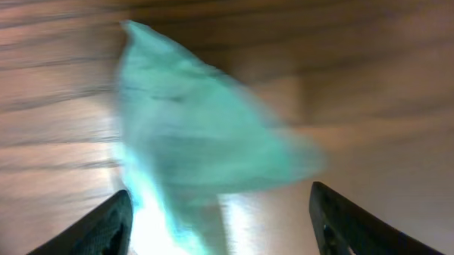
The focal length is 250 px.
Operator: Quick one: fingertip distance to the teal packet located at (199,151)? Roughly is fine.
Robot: Approximately 36 mm
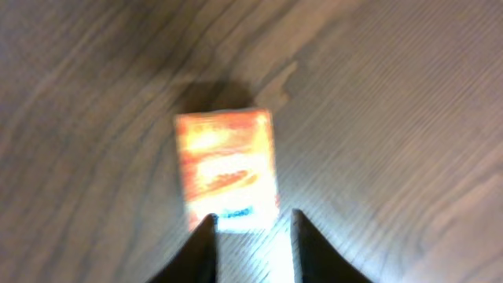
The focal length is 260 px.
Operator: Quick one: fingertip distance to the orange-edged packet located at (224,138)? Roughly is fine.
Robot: Approximately 53 mm
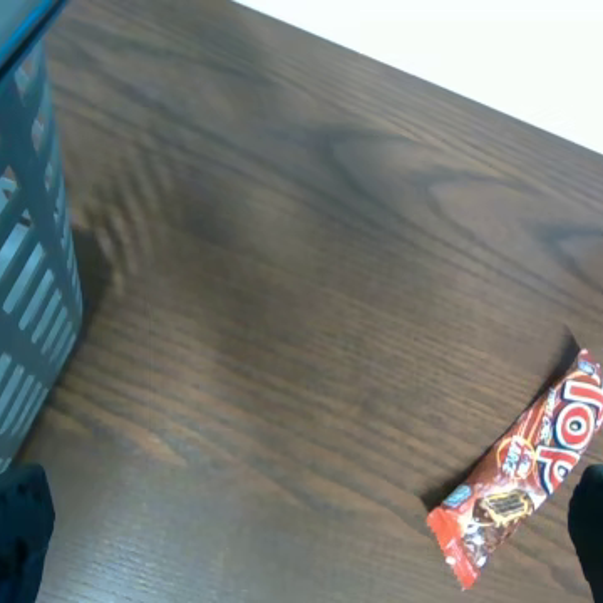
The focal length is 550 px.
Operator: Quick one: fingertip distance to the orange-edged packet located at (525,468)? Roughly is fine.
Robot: Approximately 296 mm
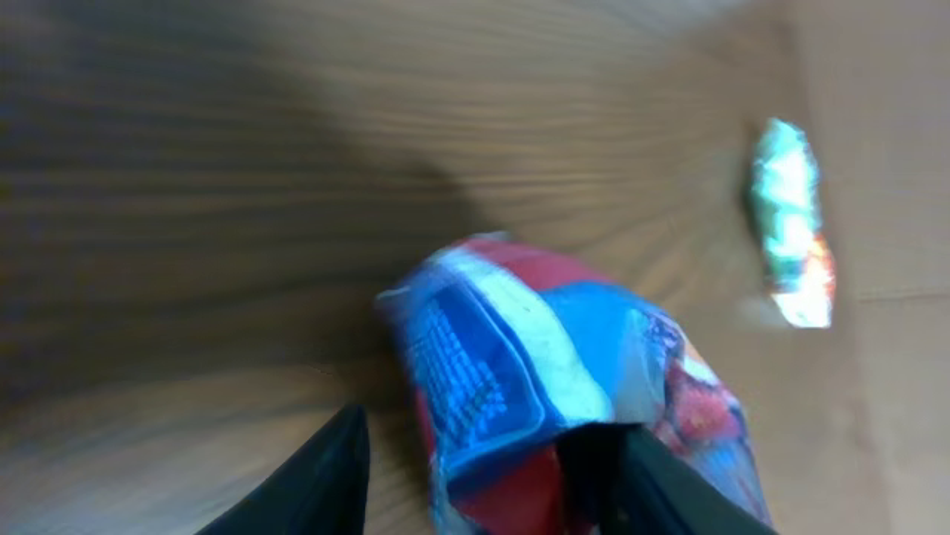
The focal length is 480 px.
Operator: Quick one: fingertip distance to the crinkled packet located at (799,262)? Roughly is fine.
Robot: Approximately 441 mm
